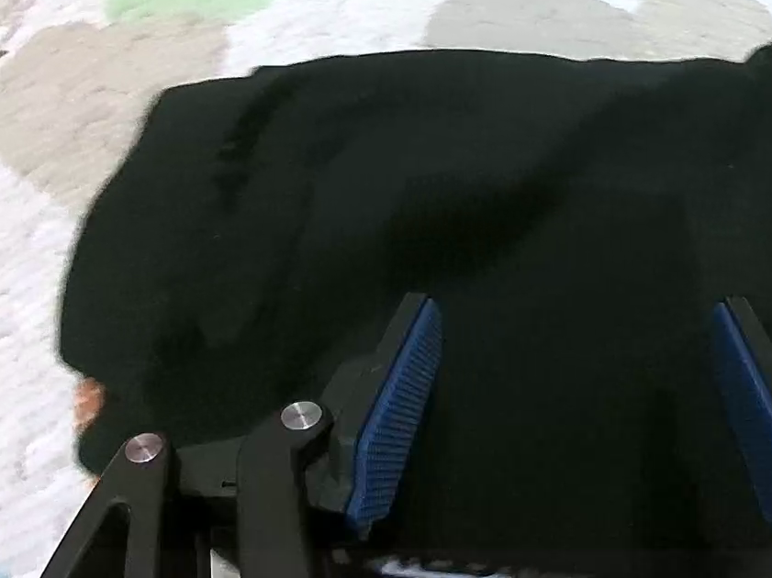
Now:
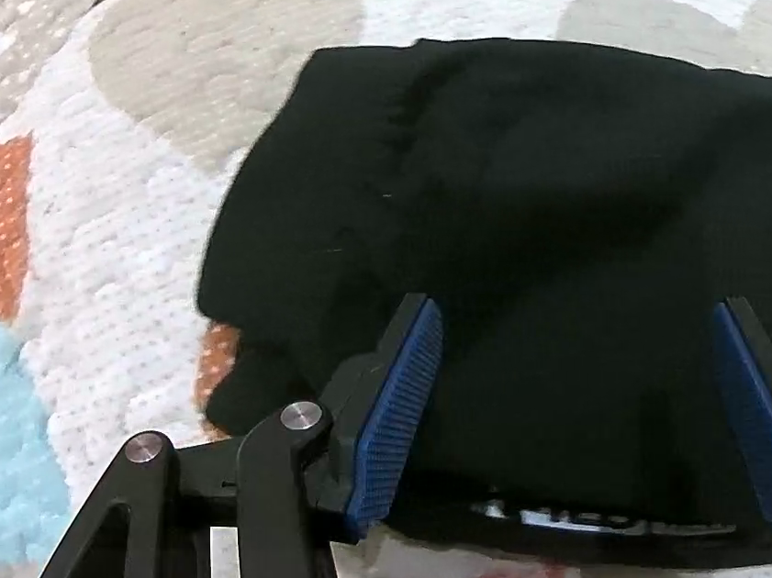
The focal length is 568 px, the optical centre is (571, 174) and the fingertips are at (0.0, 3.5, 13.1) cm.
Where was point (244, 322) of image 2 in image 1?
[101, 371]
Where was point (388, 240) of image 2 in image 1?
[225, 284]
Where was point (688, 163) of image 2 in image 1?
[563, 168]
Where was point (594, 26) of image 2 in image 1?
[465, 26]
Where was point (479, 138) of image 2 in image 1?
[310, 166]
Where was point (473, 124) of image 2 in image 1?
[305, 151]
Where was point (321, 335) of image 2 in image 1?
[169, 383]
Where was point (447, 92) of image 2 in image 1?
[277, 121]
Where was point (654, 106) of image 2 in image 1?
[515, 109]
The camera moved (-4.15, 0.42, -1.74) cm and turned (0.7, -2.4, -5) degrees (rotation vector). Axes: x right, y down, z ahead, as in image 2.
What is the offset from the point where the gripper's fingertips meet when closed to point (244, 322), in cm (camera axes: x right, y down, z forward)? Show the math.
In image 1: (101, 371)
Lens distortion: too large to triangulate
Depth by eye ≈ 12.3 cm
Right of the camera ≈ -8.3 cm
Down from the camera ≈ 3.8 cm
Offset = (right, down, depth) - fingertips = (-8.3, 3.8, 12.3) - (0.0, 3.5, 13.1) = (-8.3, 0.3, -0.8) cm
Between the fingers? no
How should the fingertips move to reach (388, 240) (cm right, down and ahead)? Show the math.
In image 1: (225, 284)
Lens distortion: too large to triangulate
Depth by eye ≈ 14.3 cm
Right of the camera ≈ -4.8 cm
Down from the camera ≈ 1.7 cm
Offset = (right, down, depth) - fingertips = (-4.8, 1.7, 14.3) - (0.0, 3.5, 13.1) = (-4.8, -1.8, 1.2) cm
Between the fingers? no
